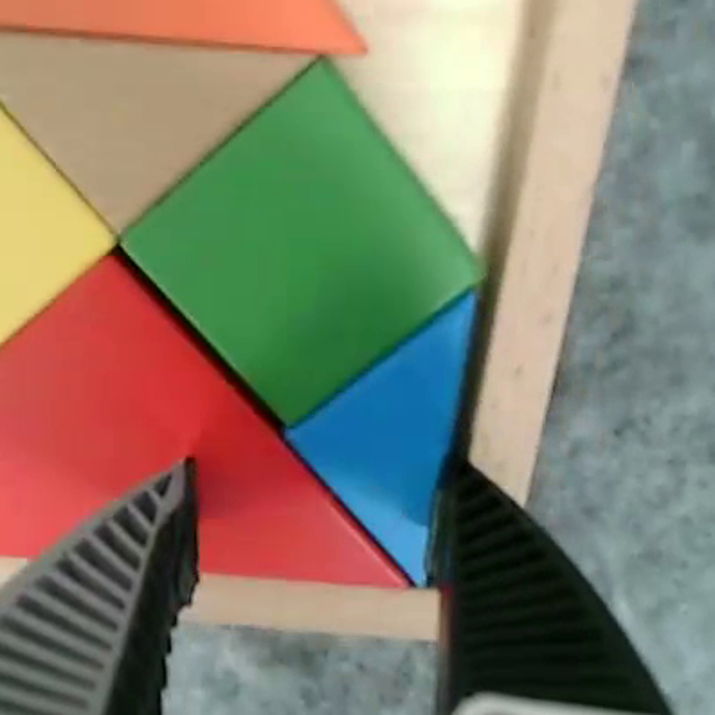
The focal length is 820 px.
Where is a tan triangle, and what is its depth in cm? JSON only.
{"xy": [116, 117], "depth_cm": 9.4}
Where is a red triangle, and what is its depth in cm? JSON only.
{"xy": [51, 445], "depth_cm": 10.9}
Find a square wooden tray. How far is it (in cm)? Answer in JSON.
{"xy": [555, 244], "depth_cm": 10.0}
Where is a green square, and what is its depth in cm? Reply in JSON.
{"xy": [298, 263], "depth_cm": 10.0}
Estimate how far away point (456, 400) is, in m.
0.108
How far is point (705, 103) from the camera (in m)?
0.095
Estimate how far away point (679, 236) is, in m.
0.102
